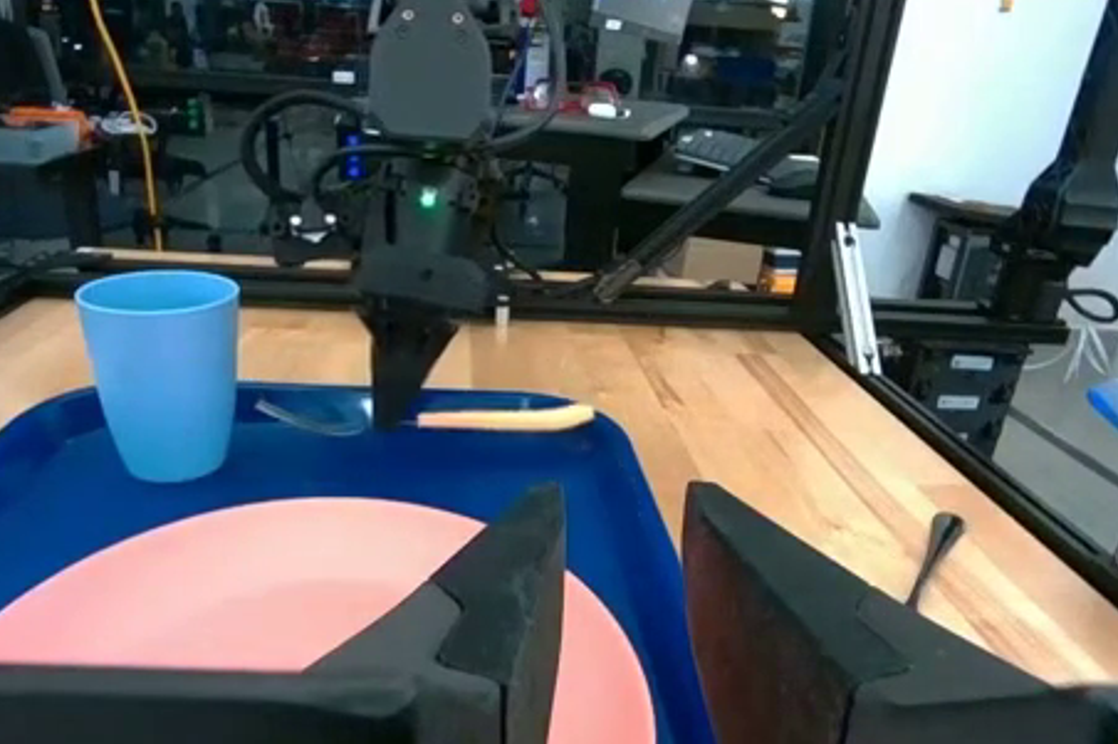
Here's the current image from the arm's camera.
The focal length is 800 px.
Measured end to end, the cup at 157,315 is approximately 0.117 m.
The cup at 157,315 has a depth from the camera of 0.398 m.
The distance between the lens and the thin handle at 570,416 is 0.494 m.
